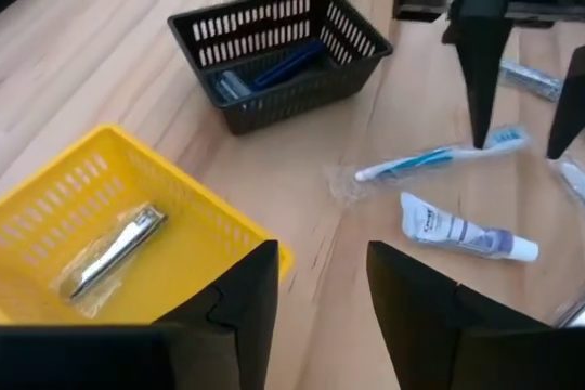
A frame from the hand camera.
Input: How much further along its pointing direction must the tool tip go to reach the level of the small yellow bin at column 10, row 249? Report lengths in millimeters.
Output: 84
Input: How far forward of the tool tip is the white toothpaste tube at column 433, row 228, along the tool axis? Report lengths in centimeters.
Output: 13.2
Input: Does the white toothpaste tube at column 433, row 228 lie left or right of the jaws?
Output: right
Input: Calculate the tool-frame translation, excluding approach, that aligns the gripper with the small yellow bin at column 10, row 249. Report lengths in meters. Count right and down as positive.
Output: [-0.176, 0.042]
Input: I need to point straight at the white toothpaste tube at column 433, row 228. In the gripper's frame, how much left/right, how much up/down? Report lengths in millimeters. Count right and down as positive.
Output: [90, 50]
